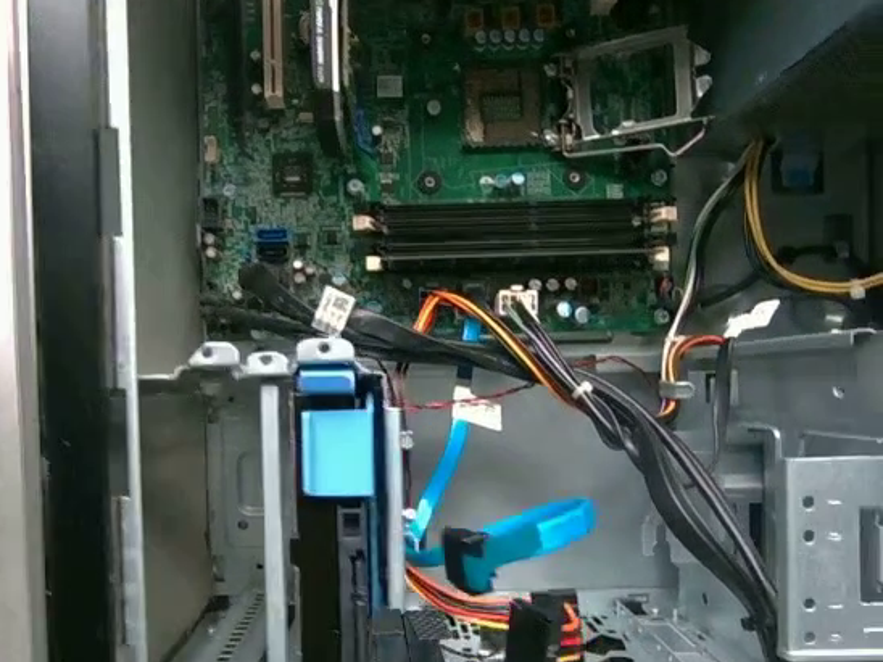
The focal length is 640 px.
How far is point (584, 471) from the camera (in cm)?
35.0
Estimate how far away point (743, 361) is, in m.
0.26
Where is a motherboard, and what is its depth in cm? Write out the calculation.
Location: (393, 153)
Edges: (202, 169), (671, 169)
Span in the image = 671 − 202 = 469 px
True span ≈ 24.3 cm
Distance from the camera = focal length × true span / span in the image = 640 × 24.3 / 469 = 33.2 cm
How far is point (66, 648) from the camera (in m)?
0.18
